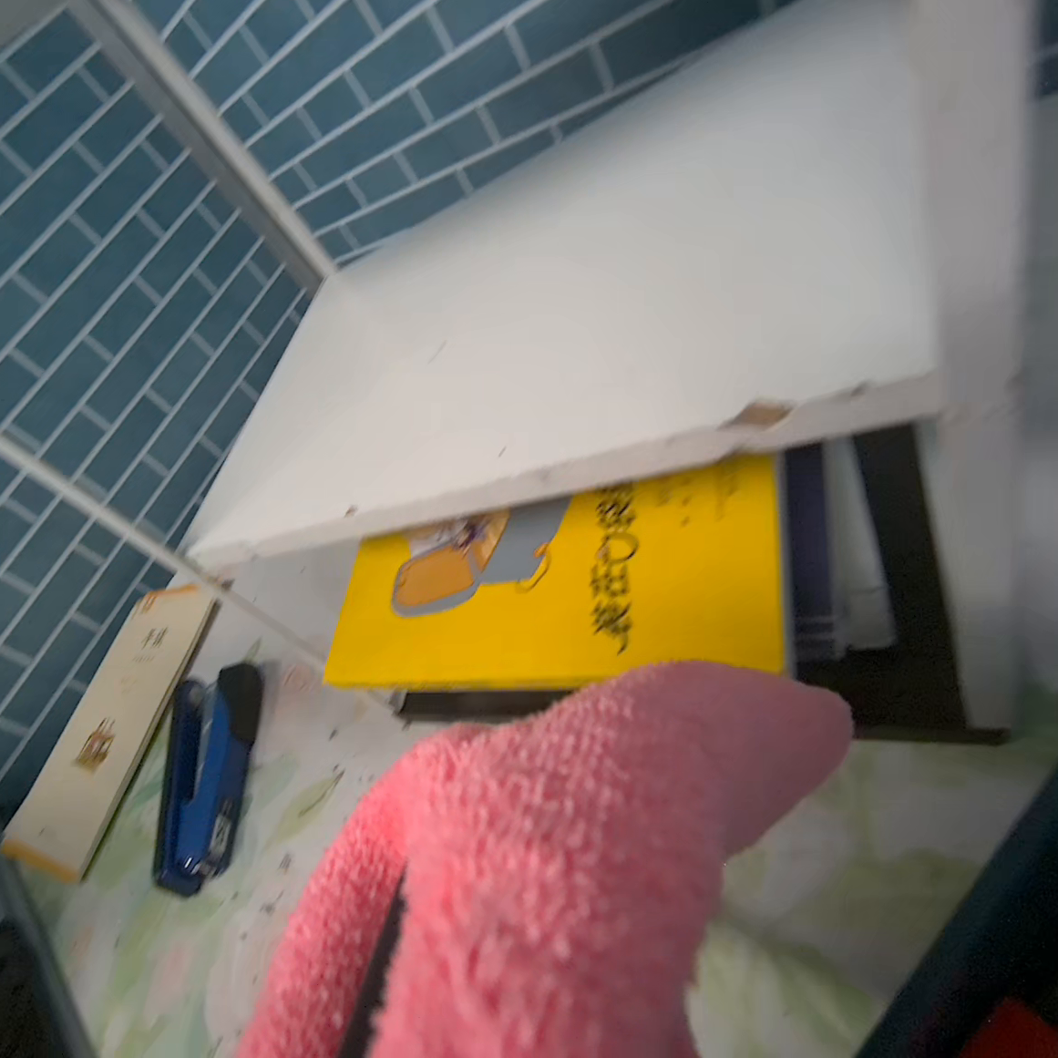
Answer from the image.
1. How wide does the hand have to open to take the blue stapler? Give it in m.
around 0.056 m
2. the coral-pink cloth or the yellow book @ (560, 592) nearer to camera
the coral-pink cloth
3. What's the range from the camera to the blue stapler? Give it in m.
around 0.466 m
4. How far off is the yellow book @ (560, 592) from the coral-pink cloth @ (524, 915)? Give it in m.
around 0.186 m
